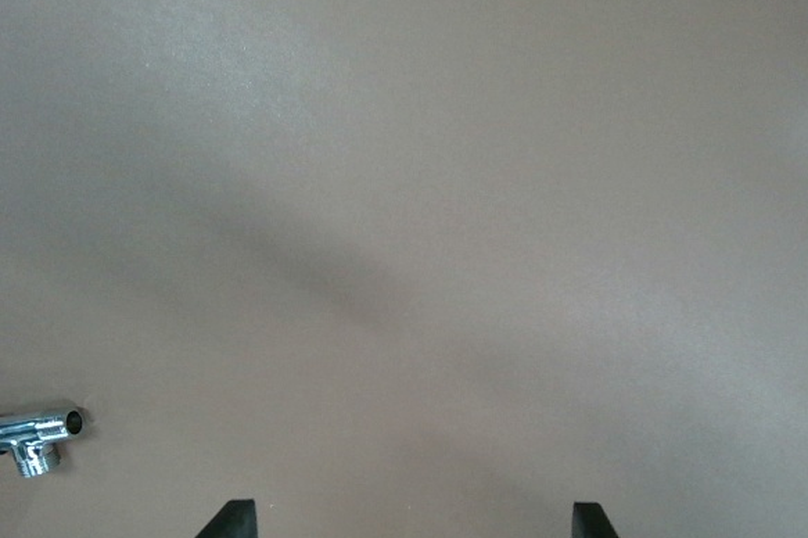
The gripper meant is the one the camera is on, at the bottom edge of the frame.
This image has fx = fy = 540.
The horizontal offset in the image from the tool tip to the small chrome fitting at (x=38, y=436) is 23cm left.
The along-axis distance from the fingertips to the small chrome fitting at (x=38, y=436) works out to 15cm.
